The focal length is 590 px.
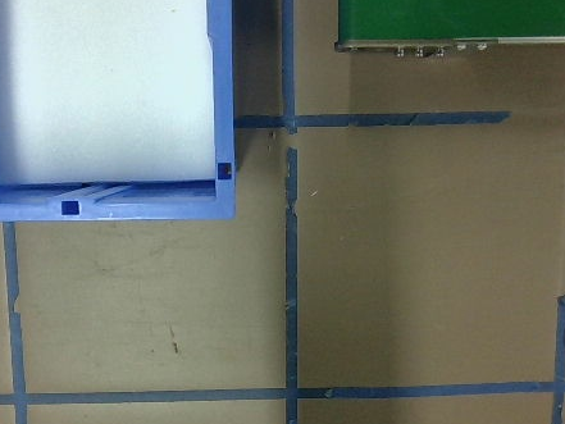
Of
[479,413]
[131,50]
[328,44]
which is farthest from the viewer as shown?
[479,413]

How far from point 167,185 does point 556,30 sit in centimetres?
30.7

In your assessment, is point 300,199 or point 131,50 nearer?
point 131,50

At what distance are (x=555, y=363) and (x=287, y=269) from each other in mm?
254

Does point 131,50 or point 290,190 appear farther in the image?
point 290,190

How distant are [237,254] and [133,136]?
0.13m

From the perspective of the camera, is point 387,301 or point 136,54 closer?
point 136,54

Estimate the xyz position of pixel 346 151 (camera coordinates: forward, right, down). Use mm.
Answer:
(507, 54, -51)

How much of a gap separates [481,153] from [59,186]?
349mm

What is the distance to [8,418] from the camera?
1.687 feet

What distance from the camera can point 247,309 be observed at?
20.32 inches

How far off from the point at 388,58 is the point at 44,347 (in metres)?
0.39

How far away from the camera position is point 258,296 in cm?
51.5

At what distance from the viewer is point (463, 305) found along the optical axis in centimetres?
52.6

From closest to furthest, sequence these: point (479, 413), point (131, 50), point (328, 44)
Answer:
1. point (131, 50)
2. point (328, 44)
3. point (479, 413)

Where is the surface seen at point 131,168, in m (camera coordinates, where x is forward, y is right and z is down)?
(0.466, -0.120, -0.035)

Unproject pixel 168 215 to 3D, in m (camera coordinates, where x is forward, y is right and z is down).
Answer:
(0.362, -0.070, 0.002)

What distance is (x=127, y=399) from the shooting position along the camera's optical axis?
51.8 centimetres

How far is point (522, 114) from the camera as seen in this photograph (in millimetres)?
512

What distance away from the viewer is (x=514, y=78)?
508mm

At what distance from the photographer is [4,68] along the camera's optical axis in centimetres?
45.1

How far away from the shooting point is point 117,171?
18.33 inches

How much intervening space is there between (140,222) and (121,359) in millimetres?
124
